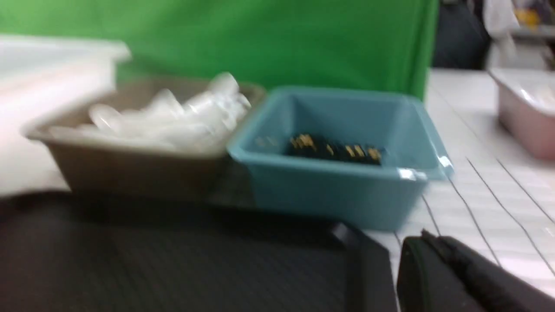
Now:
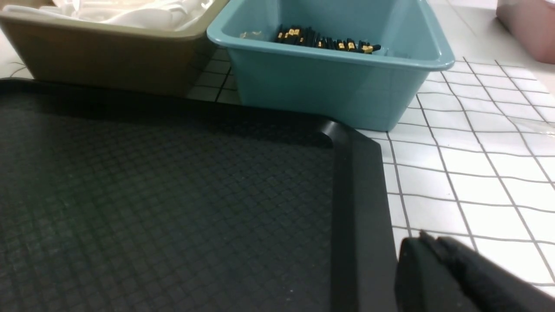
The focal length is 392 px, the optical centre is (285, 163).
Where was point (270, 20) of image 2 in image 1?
[284, 127]
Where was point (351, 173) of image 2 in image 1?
[362, 279]
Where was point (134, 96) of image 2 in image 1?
[158, 203]
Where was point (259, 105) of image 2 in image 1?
[273, 209]
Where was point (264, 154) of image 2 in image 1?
[277, 259]
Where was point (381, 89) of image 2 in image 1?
[386, 195]
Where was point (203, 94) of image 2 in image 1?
[221, 198]
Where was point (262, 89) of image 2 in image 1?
[275, 195]
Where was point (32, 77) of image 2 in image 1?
[67, 187]
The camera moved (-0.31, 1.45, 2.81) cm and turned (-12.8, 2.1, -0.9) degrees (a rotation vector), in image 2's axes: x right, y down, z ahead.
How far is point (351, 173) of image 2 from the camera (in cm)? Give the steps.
Match in image 1: (362, 279)
Lens distortion: small
With the camera's turn undone = (362, 279) rotated by (12.8, -2.1, 0.9) degrees = (343, 189)
Disparity in y = 189 - 173 = 16 px
Pixels from centre = 189 - 163 = 26 px
Depth = (focal length * move down - pixels from centre * move ahead) / disparity = (392 * 1.45 - 26 * 2.81) / 16 = (568.4 - 73.06) / 16 = 495.34 / 16 = 31.0 cm
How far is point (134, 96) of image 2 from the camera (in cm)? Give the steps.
Match in image 1: (158, 203)
Lens distortion: small
With the camera's turn undone = (158, 203) rotated by (12.8, -2.1, 0.9) degrees = (142, 113)
Disparity in y = 113 - 96 = 17 px
Pixels from centre = 113 - 163 = -50 px
Depth = (focal length * move down - pixels from centre * move ahead) / disparity = (392 * 1.45 - (-50) * 2.81) / 17 = (568.4 - (-140.5)) / 17 = 708.9 / 17 = 41.7 cm
